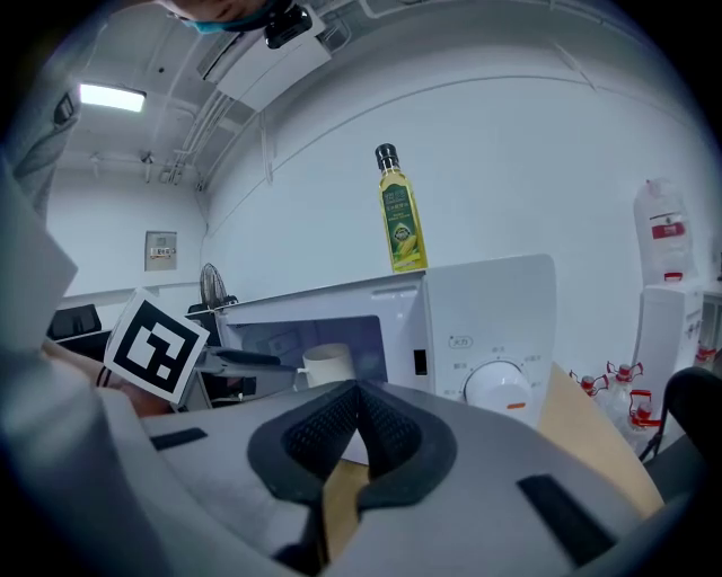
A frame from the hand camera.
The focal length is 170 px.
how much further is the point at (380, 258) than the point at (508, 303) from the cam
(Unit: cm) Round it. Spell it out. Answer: seventy-eight centimetres
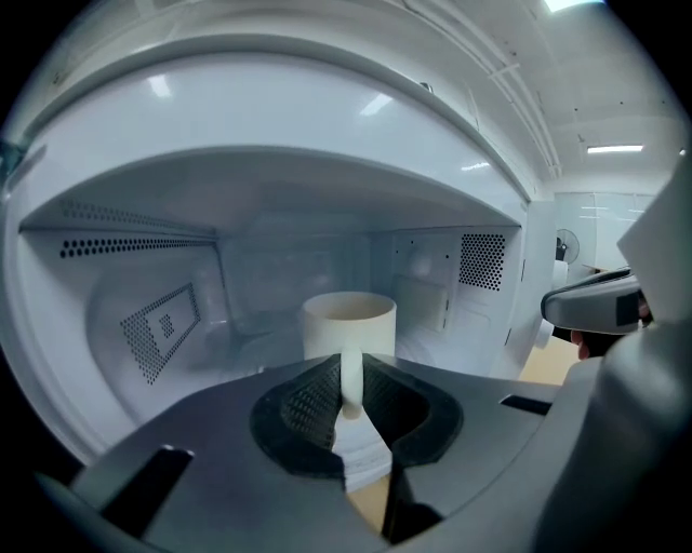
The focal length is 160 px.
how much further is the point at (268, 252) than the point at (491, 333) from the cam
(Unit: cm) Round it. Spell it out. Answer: twelve centimetres
